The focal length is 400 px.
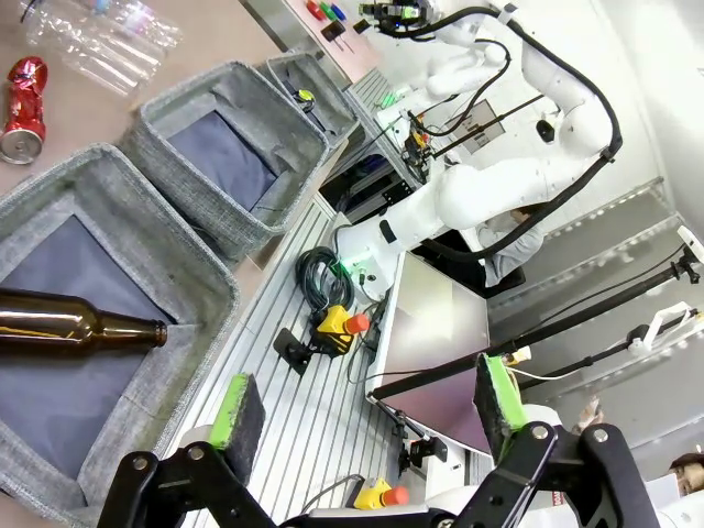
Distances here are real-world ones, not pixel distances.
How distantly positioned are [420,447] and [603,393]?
7.372 ft

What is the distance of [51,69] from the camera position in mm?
357

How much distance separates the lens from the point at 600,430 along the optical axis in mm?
91

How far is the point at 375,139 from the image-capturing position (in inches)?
72.82

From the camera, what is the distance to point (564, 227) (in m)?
3.48

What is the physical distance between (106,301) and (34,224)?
108mm

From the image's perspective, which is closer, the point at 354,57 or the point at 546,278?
the point at 354,57

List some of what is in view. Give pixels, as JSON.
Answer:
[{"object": "red can", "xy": [22, 98]}]

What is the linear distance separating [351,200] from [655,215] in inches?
104.42

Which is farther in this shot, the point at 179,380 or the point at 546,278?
the point at 546,278

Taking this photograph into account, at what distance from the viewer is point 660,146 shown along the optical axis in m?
2.54

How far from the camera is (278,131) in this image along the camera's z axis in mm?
649

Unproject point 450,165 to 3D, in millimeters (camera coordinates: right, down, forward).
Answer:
(621, -667, 2437)

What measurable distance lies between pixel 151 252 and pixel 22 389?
20.4 cm

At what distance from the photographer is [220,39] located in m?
0.72

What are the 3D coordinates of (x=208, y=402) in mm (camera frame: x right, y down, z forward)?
(-215, 196, 546)

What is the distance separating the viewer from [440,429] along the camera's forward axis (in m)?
0.83

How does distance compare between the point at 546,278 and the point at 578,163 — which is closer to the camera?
the point at 578,163
